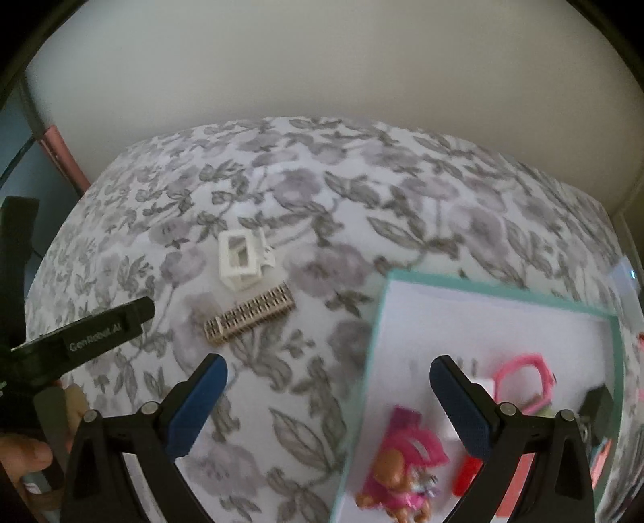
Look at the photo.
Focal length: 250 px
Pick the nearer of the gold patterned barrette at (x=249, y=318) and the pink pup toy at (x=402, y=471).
The pink pup toy
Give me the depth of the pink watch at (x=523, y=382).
14.7 centimetres
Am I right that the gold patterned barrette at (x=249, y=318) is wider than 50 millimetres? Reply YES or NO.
NO
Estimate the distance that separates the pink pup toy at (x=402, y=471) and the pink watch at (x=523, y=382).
13.4 centimetres
